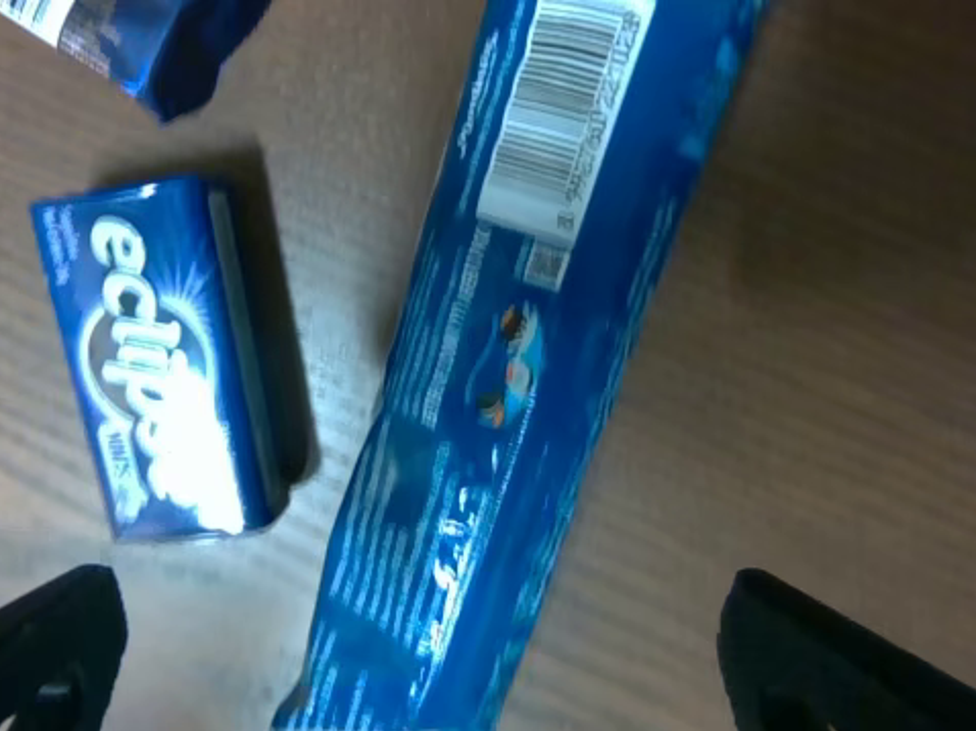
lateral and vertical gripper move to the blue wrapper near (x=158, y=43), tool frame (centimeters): 4.8 left / 7.3 up
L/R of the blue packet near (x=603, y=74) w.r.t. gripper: right
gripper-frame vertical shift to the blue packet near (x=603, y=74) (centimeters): 6.8 up
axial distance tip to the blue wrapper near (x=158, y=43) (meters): 0.069
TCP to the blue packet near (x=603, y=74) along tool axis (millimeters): 32
